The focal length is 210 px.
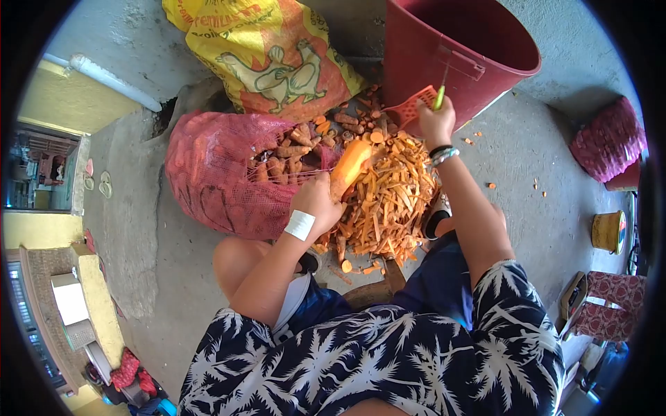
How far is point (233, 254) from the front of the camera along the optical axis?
1.107ft

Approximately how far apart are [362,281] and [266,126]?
66.0 centimetres

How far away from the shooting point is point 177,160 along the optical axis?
58.3 centimetres

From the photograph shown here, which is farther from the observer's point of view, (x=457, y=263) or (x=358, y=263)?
(x=358, y=263)

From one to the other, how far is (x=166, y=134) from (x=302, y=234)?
4.009 feet

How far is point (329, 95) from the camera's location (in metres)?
0.672

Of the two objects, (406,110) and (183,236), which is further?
(183,236)

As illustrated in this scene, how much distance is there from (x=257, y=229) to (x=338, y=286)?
14.87 inches

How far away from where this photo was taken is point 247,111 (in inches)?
26.53

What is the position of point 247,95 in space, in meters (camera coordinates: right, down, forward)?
(-0.279, -0.391, 0.601)

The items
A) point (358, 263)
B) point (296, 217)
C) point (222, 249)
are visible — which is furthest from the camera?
point (358, 263)

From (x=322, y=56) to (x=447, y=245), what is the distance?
0.645 meters

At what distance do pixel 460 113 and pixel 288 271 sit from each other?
0.608 m

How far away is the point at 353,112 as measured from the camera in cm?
80.3

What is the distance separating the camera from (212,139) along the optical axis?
621 millimetres

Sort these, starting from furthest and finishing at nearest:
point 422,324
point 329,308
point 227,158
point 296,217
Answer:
point 227,158, point 329,308, point 296,217, point 422,324

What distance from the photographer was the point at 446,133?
296 mm

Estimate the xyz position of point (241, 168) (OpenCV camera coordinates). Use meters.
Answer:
(-0.277, -0.133, 0.616)

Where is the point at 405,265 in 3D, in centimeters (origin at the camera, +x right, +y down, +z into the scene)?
(28.9, 20.7, 76.0)

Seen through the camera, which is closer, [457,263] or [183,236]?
[457,263]

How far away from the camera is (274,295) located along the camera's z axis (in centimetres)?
29.3

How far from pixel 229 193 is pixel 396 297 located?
0.538 metres

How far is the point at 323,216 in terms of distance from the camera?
31.2 centimetres
